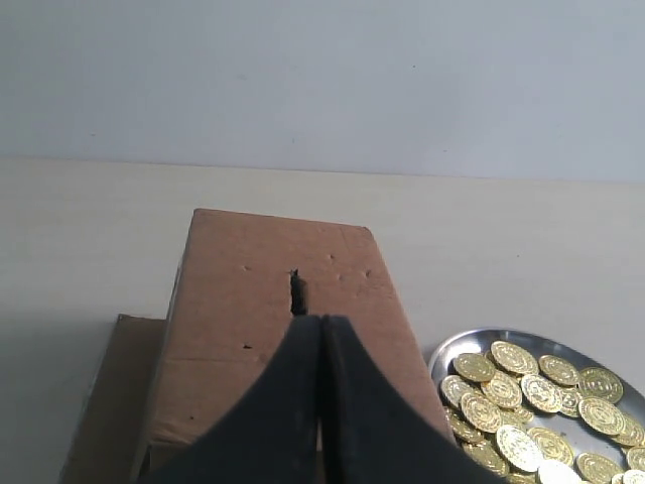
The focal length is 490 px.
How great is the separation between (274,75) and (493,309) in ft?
1.231

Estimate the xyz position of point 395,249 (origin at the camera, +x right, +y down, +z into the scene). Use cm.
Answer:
(8.5, 3.4, 56.2)

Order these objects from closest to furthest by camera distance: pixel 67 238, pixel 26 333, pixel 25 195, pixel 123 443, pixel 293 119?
pixel 123 443
pixel 26 333
pixel 67 238
pixel 25 195
pixel 293 119

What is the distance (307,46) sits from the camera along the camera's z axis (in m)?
0.613

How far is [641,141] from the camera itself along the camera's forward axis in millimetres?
852

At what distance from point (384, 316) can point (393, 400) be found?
20.9 cm

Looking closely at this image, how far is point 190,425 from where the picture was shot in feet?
0.659

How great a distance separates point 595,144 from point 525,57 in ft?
0.761

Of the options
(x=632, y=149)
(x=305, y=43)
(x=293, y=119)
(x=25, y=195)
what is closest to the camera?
(x=25, y=195)

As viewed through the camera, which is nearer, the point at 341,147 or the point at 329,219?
the point at 329,219

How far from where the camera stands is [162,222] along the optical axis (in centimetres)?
52.5

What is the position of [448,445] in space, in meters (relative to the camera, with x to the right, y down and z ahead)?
(0.017, 0.031, 0.068)

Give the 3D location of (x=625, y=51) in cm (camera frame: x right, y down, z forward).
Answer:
(45.1, -24.8, 74.2)

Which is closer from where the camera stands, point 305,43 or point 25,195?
point 25,195

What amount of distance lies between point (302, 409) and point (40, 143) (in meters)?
0.622

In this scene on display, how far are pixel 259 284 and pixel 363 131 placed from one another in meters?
0.451

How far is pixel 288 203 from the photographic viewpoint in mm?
615

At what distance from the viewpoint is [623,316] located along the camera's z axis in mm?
529

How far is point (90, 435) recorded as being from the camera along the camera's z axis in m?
0.299

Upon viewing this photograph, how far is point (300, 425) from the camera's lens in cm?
7.2

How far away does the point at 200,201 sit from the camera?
22.82 inches

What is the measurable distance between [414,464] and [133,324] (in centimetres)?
35.9

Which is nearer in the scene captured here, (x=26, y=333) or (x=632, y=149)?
(x=26, y=333)
